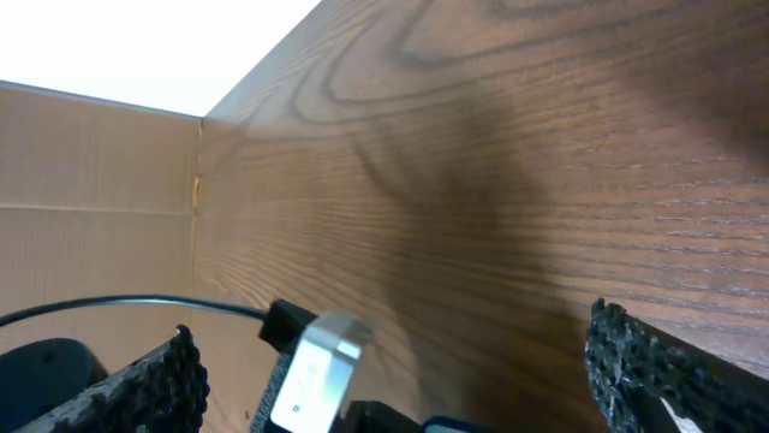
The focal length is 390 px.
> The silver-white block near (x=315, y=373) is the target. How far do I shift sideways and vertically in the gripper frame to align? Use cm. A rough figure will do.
3 cm to the left, then 5 cm down.
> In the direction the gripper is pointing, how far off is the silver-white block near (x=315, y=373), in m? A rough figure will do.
0.04 m.
